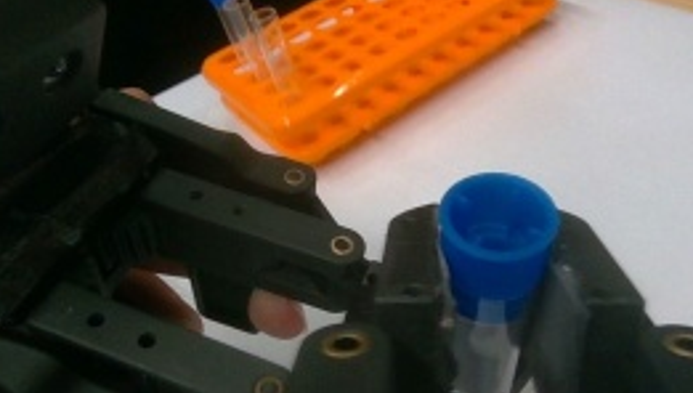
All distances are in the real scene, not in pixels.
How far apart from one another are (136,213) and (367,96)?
0.26 meters

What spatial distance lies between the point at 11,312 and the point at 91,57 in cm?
5.4

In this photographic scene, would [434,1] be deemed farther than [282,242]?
Yes

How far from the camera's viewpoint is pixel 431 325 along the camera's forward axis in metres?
0.07

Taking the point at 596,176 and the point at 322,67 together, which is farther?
the point at 322,67

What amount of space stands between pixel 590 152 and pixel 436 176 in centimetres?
9.0

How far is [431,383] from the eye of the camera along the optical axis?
0.240 feet

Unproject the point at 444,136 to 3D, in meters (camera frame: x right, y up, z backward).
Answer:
(0.064, 0.038, -0.366)

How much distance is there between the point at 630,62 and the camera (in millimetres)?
368

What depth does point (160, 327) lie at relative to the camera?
112mm

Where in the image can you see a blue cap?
(497, 237)

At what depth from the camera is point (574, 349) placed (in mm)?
69

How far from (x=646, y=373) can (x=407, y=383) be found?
0.03 m

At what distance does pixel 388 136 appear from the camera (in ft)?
1.25

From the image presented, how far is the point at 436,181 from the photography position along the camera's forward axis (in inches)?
13.27

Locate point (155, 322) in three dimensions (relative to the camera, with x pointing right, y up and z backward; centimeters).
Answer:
(-3.5, -2.4, -11.3)

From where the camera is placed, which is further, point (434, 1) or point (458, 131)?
point (434, 1)

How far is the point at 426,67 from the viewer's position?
39.1cm
